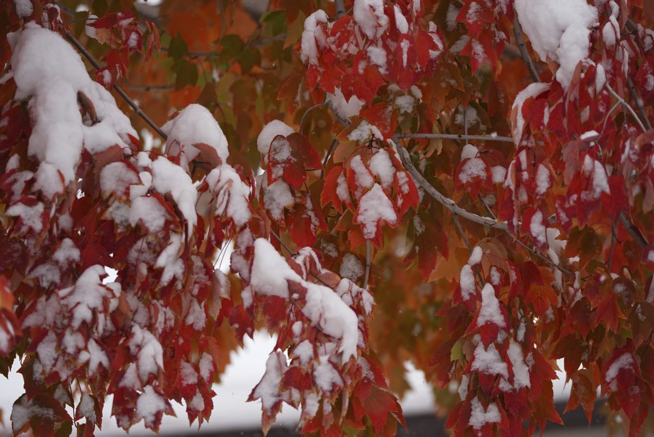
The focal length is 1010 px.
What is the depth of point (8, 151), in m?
1.14
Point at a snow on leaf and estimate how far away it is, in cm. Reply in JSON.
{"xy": [375, 213], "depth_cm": 127.7}
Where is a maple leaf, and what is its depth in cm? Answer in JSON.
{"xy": [292, 159], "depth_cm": 139.4}
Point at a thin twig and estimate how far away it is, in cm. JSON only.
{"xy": [456, 136], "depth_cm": 146.2}
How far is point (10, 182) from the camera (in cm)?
107.3
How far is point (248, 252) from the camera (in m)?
1.14
